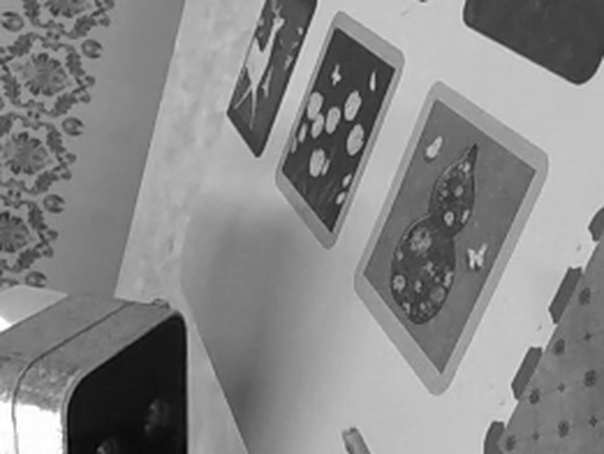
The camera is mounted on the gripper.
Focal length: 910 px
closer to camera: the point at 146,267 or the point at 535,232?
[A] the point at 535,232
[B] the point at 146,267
A

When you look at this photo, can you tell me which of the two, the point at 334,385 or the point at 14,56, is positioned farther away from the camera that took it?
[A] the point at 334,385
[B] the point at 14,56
B

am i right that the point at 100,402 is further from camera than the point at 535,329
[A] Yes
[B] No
A

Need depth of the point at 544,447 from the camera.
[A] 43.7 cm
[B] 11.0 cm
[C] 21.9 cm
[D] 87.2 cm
B

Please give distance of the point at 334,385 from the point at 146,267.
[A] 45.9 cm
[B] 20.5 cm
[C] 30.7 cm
A

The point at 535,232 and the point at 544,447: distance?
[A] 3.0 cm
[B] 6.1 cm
A

